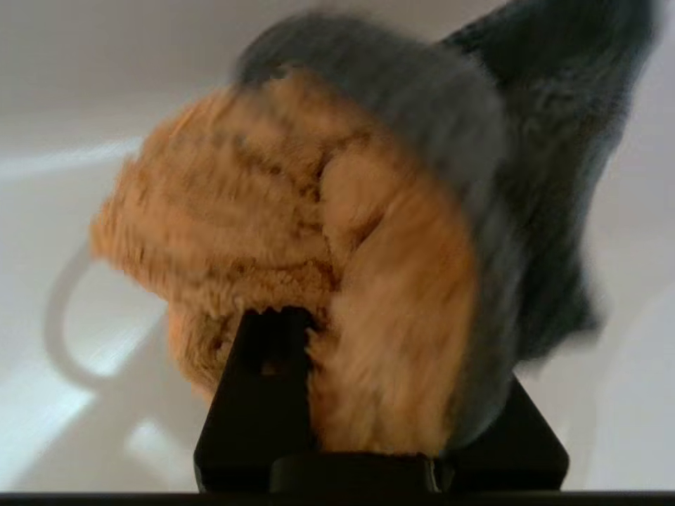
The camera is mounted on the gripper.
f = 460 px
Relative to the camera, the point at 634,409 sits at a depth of 16.3 centimeters.
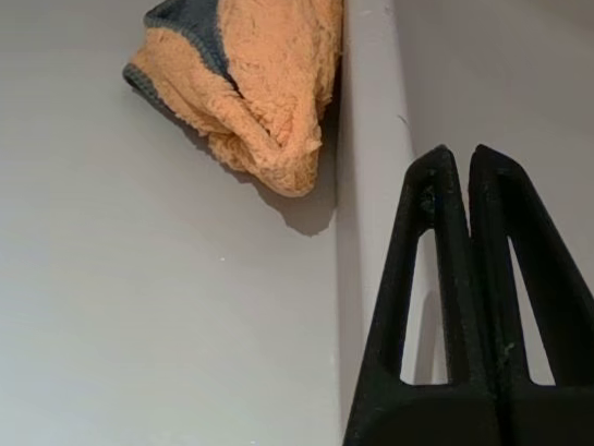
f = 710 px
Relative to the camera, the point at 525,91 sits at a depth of 34.4 centimeters.
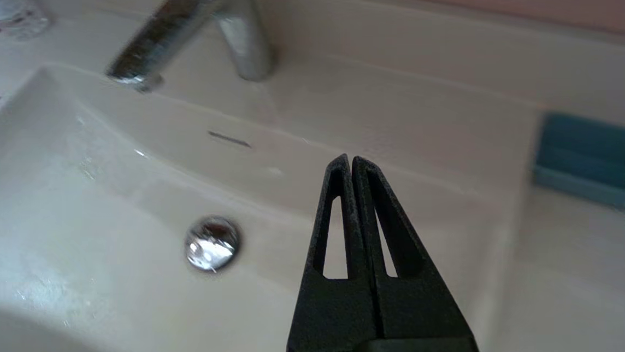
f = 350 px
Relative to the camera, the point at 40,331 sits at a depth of 41.8 centimeters.
